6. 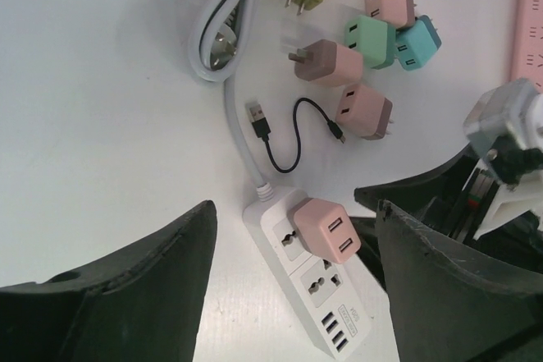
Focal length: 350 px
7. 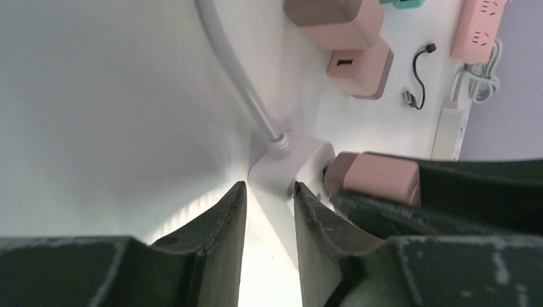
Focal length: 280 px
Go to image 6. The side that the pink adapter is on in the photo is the right.
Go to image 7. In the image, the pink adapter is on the right.
